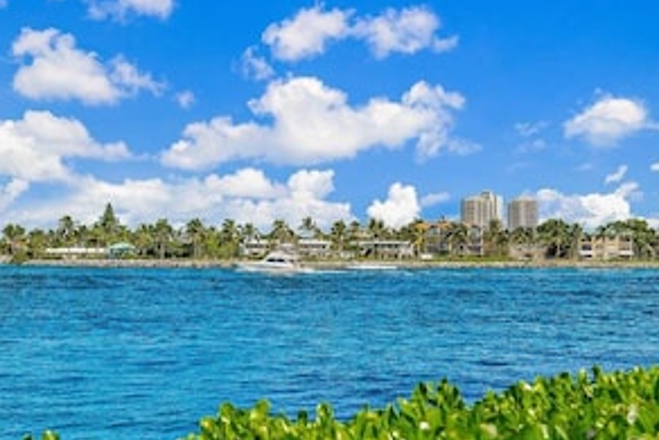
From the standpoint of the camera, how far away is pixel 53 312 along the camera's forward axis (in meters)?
45.7

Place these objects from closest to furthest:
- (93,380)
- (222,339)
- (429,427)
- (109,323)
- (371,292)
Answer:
1. (429,427)
2. (93,380)
3. (222,339)
4. (109,323)
5. (371,292)

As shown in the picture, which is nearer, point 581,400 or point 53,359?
point 581,400

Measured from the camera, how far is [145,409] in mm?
16294

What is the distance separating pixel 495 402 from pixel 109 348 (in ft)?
85.4

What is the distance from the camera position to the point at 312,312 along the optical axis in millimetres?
47492

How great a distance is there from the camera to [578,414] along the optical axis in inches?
134

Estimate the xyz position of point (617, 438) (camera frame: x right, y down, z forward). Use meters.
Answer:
(1.00, 0.78, 2.76)

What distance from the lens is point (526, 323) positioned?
3899 cm

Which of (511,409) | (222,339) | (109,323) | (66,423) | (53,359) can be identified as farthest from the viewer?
(109,323)

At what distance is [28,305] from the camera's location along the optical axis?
170 ft

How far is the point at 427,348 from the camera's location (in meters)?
27.9

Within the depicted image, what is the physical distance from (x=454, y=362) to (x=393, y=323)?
15187mm

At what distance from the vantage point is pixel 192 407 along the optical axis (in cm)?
1658

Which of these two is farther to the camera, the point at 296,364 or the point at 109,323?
the point at 109,323

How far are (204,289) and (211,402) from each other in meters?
61.3

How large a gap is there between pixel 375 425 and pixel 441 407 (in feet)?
2.11

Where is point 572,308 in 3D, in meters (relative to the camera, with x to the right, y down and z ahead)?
(15.57, 5.90, 51.35)

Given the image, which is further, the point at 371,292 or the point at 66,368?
the point at 371,292

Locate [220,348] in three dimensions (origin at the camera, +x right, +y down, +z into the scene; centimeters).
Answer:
(-419, 491, 2791)

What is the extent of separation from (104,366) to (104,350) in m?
4.25

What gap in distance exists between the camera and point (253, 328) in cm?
3693

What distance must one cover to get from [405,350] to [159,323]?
1603 cm
